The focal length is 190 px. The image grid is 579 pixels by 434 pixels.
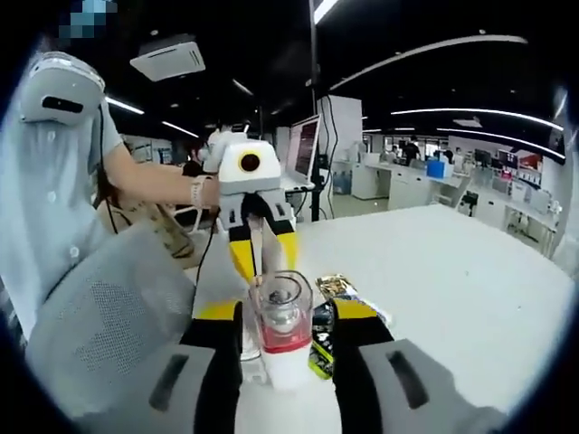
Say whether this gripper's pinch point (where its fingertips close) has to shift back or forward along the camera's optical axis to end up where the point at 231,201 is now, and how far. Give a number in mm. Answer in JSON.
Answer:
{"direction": "forward", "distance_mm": 94}

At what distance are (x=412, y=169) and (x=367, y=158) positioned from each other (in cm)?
91.2

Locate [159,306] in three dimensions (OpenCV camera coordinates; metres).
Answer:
(-0.204, 0.143, 0.229)

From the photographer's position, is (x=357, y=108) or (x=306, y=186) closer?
(x=306, y=186)

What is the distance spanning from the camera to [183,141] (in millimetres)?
4032

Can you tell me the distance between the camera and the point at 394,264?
39.1 centimetres

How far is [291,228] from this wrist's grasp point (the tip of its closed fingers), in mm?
83

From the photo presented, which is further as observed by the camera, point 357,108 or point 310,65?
point 357,108

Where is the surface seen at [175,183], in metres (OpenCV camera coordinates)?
(-0.205, -0.062, 0.305)

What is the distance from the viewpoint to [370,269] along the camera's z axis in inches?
15.04

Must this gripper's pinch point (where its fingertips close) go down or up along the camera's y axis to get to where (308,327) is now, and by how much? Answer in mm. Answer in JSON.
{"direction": "down", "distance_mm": 19}

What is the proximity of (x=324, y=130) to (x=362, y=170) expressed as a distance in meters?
1.272

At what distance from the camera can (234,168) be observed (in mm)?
209

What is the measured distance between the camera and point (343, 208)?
3132 millimetres

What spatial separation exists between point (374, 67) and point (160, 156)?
520.8 centimetres

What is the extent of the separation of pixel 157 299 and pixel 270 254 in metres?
0.235

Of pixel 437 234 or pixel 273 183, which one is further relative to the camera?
pixel 437 234

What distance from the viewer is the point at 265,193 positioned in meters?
0.240

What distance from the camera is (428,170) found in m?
2.160

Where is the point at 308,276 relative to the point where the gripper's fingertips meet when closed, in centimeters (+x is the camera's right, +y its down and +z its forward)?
(3.3, 6.7, 25.4)

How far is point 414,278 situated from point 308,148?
1.694ft

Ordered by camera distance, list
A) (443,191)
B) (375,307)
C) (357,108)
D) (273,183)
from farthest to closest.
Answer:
(357,108)
(443,191)
(375,307)
(273,183)

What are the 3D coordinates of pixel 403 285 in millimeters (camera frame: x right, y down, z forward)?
(236, 137, 318)

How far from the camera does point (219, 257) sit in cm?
46.1

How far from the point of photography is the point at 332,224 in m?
0.645

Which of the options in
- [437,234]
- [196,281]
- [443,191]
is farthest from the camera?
[443,191]

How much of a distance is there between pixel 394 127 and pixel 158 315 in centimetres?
588.6
